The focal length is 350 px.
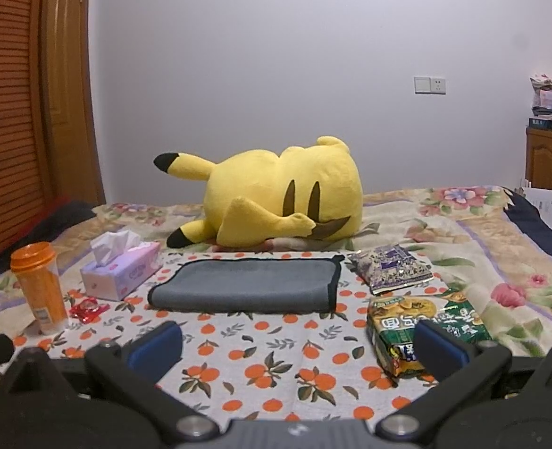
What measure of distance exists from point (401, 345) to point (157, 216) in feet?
3.106

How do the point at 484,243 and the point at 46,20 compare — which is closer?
the point at 484,243

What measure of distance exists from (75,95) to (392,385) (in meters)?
2.153

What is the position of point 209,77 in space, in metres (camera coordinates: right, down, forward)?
(-0.372, -0.809, 1.782)

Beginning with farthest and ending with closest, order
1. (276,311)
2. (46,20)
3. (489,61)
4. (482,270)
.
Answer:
(489,61) > (46,20) > (482,270) > (276,311)

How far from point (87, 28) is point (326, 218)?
2063mm

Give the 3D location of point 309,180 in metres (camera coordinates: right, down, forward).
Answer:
(0.073, -0.098, 0.774)

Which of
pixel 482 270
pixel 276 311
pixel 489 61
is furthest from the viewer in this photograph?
pixel 489 61

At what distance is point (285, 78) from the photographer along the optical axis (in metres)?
1.725

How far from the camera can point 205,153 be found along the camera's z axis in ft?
6.282

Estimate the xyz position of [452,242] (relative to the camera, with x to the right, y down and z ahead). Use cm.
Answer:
(40.9, 3.8, 73.7)

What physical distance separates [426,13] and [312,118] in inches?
34.08

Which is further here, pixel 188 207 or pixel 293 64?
pixel 293 64

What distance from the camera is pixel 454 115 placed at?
1613 mm

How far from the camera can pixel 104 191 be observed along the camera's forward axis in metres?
2.088

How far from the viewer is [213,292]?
1.717 feet

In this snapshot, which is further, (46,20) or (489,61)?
(489,61)

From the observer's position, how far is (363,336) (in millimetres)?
421

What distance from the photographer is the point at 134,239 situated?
2.151 feet

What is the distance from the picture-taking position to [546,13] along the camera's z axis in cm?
128.3

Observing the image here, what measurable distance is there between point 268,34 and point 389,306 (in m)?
1.686

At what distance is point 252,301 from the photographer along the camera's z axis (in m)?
0.505

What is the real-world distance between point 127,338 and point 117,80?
1.921 meters
